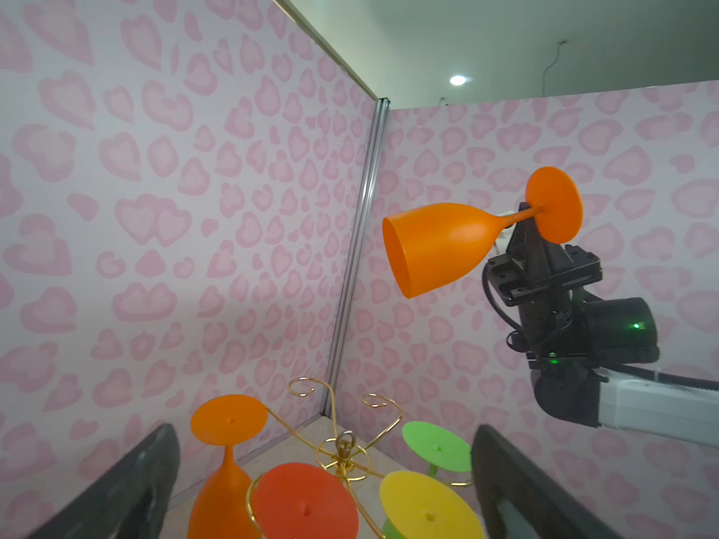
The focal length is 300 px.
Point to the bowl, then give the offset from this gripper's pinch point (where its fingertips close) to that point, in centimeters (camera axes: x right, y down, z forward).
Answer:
(439,247), offset (8.6, -7.1, 20.5)

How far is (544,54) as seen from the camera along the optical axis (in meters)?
2.27

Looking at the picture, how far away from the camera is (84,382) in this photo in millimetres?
405

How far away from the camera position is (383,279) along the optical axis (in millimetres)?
953

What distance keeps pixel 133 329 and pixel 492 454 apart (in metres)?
0.55

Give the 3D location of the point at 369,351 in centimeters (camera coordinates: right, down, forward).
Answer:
(2.4, 24.4, 96.5)

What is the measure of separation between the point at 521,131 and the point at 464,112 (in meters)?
0.15

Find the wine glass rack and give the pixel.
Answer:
(344, 450)

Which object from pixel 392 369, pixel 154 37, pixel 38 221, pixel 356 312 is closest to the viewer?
pixel 38 221

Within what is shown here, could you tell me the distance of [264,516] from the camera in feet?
0.63

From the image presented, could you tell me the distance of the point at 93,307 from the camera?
402mm

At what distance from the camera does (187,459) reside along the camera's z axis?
0.58 m

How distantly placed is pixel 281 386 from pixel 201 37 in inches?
29.23

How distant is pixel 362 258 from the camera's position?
98.4 centimetres

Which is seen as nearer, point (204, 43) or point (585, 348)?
point (585, 348)

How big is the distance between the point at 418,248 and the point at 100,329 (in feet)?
1.56

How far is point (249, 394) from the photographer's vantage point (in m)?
0.71

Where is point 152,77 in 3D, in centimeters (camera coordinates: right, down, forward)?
(-31.9, -27.7, 42.6)

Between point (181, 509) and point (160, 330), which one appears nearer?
point (160, 330)
